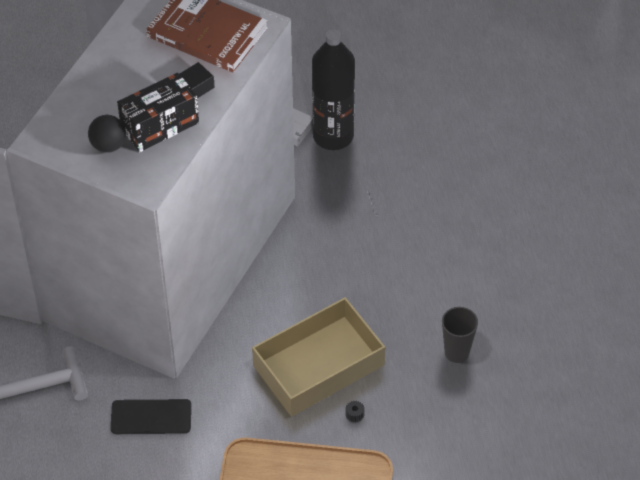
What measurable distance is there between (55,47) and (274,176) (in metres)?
0.72

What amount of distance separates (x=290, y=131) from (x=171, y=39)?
39.3 centimetres

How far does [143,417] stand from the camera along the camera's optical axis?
3.64 metres

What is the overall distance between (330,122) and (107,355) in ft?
2.24

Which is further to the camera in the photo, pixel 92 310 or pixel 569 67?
pixel 569 67

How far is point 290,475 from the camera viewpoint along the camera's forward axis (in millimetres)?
3574

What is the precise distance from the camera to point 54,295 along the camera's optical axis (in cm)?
368.3

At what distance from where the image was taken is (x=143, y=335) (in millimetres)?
3632

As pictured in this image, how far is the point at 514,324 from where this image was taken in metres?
3.78

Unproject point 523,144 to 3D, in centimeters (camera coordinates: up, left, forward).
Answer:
(20.3, -43.2, 405.2)

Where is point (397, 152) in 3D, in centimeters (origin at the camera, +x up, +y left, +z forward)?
(18.5, -16.4, 404.1)

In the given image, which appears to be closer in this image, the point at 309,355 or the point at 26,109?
the point at 309,355

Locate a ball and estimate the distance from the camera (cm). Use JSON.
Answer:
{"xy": [106, 133], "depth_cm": 330.5}

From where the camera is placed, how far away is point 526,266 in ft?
12.67

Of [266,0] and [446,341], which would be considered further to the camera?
[266,0]

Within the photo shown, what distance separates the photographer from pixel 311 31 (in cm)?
424.8

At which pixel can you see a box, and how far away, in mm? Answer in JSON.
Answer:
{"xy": [158, 111], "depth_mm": 3313}

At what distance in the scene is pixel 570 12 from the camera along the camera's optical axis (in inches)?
168.47

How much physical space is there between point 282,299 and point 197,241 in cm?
34.8
